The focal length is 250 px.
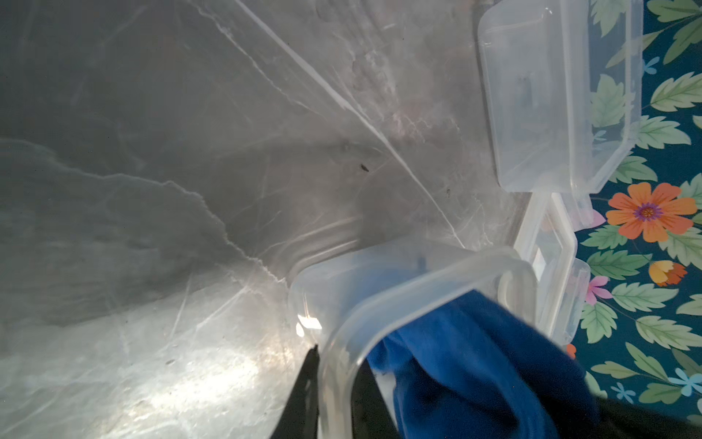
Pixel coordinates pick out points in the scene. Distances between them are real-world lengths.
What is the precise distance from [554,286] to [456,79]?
1.083 ft

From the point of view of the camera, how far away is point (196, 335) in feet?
0.393

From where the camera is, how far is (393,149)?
178mm

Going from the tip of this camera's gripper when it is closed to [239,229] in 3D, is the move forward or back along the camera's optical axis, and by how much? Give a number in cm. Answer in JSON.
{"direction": "forward", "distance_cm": 3.2}

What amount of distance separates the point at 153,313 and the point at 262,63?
0.408 feet

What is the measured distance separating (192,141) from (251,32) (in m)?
0.060

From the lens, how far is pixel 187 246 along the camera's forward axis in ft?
0.379

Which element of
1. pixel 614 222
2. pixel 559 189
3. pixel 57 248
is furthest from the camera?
pixel 614 222

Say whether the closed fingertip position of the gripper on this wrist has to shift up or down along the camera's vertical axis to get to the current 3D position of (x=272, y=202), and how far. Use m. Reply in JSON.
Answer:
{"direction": "up", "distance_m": 0.060}

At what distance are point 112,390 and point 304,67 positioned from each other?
17.1 cm

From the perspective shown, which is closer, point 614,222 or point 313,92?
point 313,92

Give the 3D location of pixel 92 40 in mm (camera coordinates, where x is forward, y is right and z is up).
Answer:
(94, -95, 66)

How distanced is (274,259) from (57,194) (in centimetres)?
8.8

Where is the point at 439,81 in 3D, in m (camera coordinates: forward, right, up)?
(0.199, 0.081, 0.107)

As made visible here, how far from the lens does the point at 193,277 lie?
0.385 ft

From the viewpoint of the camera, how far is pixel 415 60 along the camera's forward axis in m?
0.184

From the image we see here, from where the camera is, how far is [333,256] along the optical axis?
0.158 m

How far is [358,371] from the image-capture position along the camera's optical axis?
0.257 feet

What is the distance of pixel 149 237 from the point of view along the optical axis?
10.8cm

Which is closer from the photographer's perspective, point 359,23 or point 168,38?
point 168,38

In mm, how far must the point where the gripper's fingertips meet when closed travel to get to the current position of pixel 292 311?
57

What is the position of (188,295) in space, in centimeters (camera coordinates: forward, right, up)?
(11.7, -7.2, -3.3)

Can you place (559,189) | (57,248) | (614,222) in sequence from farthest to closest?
(614,222)
(559,189)
(57,248)

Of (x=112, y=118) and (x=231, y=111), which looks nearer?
(x=112, y=118)

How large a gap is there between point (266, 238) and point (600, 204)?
0.592 m

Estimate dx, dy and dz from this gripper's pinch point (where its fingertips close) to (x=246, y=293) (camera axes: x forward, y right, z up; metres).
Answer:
(0.036, -0.050, 0.014)

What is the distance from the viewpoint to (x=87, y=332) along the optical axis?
9.9cm
